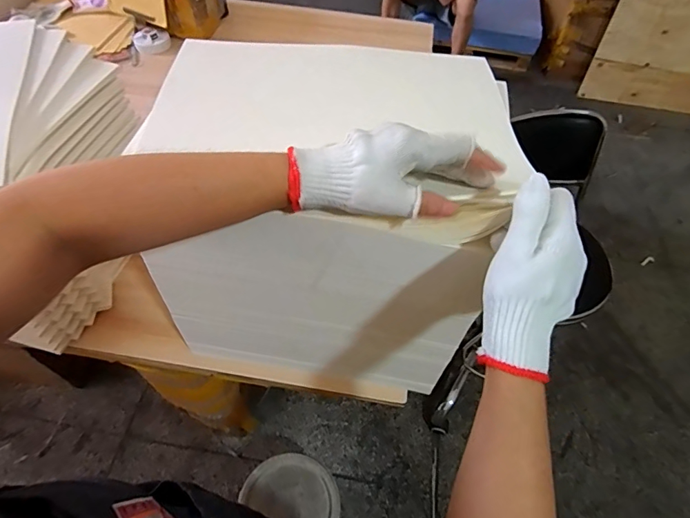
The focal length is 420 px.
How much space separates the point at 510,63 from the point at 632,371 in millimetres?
1787

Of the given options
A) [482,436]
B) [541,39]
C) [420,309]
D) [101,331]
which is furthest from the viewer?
[541,39]

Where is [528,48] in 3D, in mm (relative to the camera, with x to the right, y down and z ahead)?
(998, -1144, 2312)

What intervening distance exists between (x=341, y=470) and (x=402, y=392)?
79.2 cm

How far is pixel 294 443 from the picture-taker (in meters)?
1.328

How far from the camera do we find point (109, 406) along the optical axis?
1347mm

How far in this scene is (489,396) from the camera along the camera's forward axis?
316 mm

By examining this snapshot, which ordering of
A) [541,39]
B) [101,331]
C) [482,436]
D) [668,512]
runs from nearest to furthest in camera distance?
[482,436], [101,331], [668,512], [541,39]

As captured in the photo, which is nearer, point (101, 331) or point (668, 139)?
point (101, 331)

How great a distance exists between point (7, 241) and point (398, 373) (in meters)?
0.475

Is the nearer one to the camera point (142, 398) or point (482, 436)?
point (482, 436)

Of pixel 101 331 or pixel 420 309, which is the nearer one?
pixel 420 309

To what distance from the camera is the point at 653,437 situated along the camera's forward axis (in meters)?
1.323

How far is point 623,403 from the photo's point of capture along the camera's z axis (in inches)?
55.74

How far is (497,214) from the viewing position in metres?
0.338

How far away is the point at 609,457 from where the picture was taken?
4.313 ft

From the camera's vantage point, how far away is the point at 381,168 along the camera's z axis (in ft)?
1.061

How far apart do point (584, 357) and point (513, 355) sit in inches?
56.37

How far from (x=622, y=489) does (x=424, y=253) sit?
1.327m

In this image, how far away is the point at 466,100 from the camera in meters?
0.482

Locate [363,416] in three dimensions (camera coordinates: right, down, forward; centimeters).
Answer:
(6.1, 51.1, 137.6)

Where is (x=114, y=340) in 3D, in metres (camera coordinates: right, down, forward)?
(-0.361, 0.128, 0.667)

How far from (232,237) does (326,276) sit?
10.1 cm
